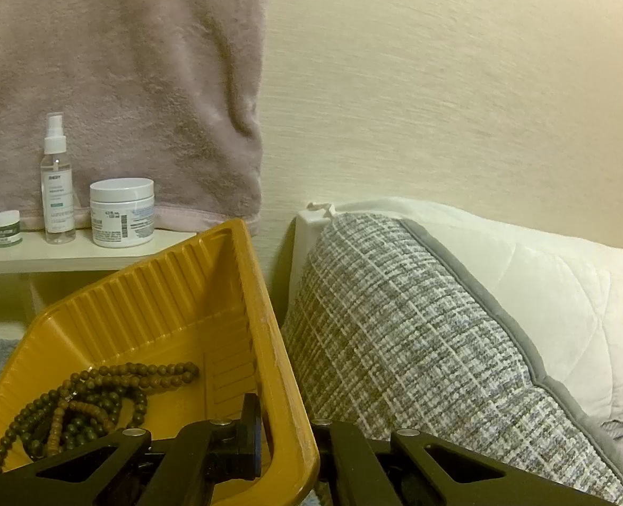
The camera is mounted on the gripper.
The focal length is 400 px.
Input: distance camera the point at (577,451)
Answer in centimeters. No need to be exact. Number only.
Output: 14
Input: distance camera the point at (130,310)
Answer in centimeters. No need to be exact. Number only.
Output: 30
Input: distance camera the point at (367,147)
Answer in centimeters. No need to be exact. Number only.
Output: 46
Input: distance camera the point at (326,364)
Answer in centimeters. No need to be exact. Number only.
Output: 25
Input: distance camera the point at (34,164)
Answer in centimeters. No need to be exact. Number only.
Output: 32
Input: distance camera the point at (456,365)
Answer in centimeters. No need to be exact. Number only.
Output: 20
